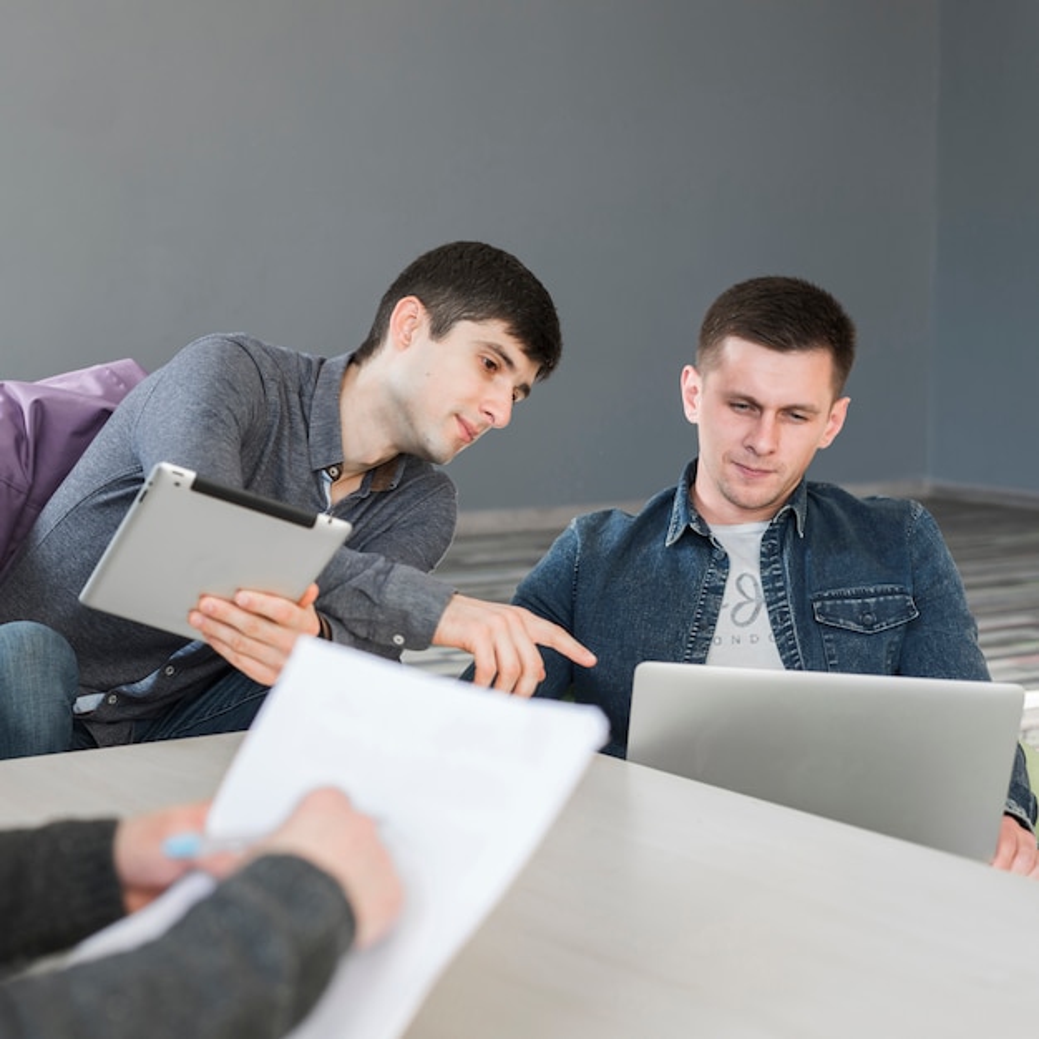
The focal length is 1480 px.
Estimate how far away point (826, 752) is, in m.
1.198
